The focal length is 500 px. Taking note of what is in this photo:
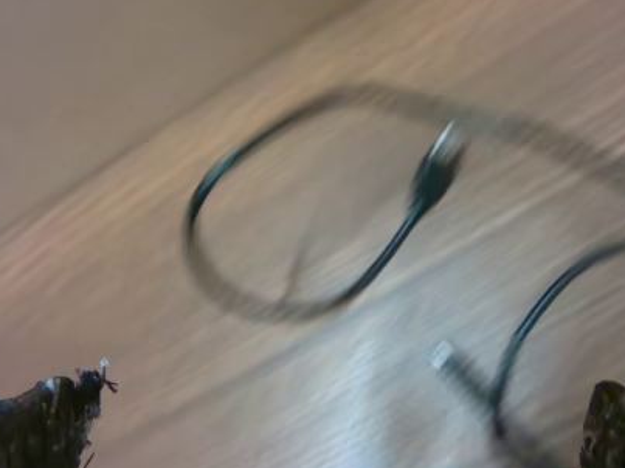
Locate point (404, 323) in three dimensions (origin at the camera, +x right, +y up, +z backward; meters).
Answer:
(0.046, -0.045, -0.252)

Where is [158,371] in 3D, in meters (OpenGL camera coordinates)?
(-0.086, -0.077, -0.290)

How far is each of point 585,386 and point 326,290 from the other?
13.1 cm

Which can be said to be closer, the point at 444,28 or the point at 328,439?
the point at 328,439

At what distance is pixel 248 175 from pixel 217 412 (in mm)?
136

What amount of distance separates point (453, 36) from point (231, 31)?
13.2 centimetres

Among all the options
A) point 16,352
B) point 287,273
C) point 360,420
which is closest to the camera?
point 360,420

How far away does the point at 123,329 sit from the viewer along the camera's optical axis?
30.6cm

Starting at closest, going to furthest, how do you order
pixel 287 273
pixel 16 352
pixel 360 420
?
pixel 360 420, pixel 287 273, pixel 16 352

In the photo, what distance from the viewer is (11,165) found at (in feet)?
1.039

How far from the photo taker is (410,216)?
10.51 inches

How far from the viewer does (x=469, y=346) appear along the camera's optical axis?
0.239 metres

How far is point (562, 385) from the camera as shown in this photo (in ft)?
0.724

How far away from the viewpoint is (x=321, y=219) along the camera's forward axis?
0.283 metres

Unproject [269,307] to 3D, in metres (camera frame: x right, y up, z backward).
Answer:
(-0.023, -0.040, -0.279)

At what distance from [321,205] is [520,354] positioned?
0.129 m

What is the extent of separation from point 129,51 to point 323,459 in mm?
240

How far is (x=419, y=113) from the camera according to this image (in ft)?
0.926

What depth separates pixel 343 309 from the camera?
0.265 m

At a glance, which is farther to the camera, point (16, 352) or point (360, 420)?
point (16, 352)

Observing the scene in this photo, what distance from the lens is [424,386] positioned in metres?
0.240

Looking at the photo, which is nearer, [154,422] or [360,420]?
[360,420]

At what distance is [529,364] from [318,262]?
0.385 ft
